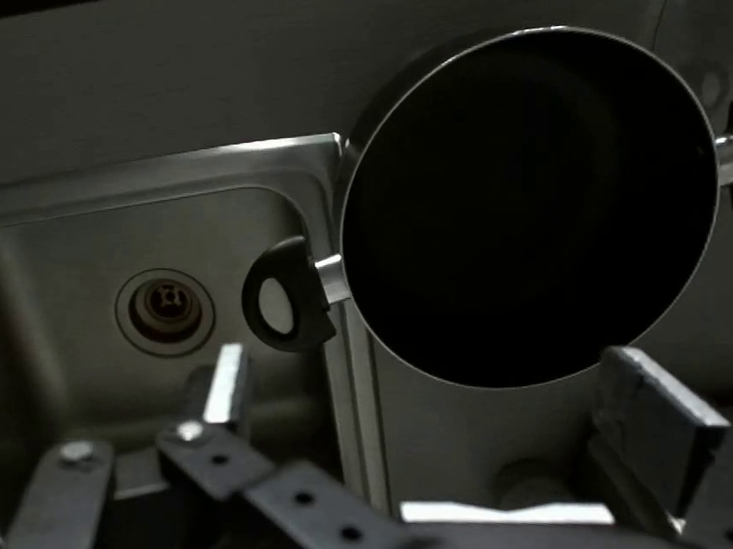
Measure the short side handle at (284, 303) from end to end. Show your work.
Real size ≈ 7.8 cm
Edges: (266, 250), (300, 350)
Apparent size = √((300 − 266)² + (350 − 250)²) = 106 px
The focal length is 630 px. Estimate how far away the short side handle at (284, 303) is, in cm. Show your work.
Depth = focal length × real size ÷ apparent size = 630 × 7.8 ÷ 106 = 46.4 cm
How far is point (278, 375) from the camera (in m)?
0.798
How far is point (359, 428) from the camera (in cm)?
61.9
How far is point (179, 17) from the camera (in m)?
0.456
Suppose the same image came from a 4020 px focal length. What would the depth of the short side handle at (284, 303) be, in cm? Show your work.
Depth = focal length × real size ÷ apparent size = 4020 × 7.8 ÷ 106 = 295.8 cm
